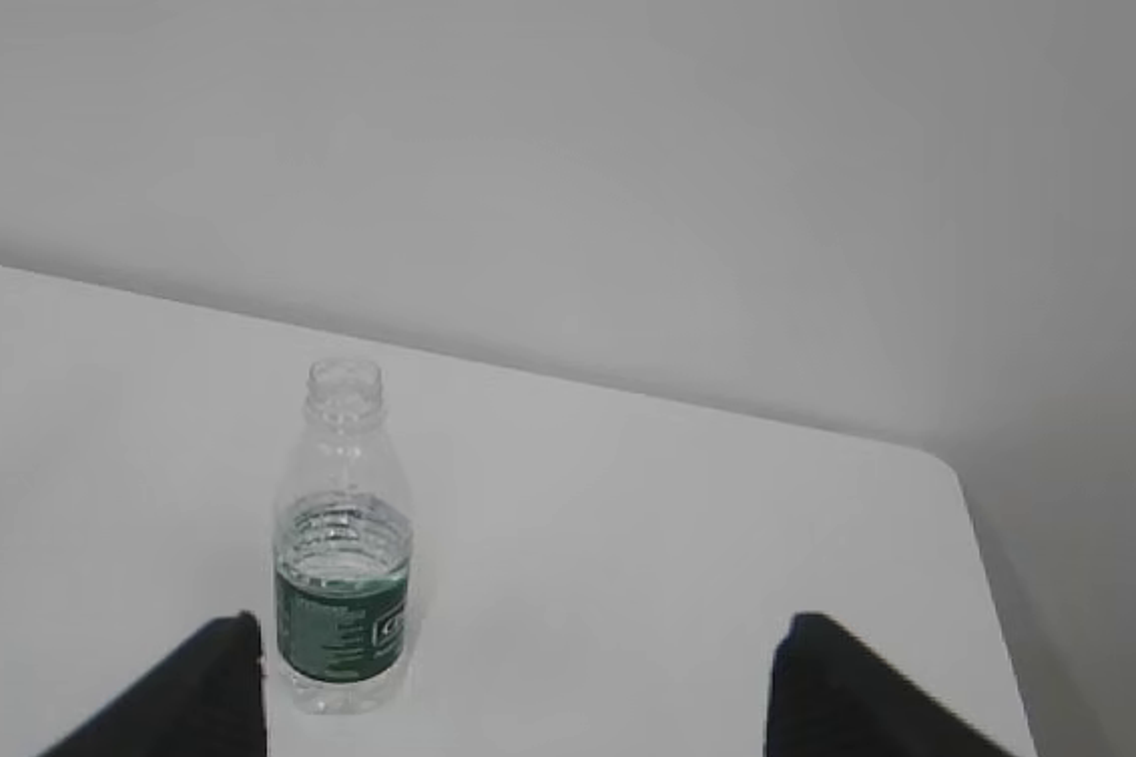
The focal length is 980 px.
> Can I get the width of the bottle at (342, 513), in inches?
About 2.3 inches.
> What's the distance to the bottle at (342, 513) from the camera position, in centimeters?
About 40.9 centimeters.
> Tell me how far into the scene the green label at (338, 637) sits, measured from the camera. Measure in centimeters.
About 43.2 centimeters.
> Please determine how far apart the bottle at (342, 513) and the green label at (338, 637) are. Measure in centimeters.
About 6.1 centimeters.
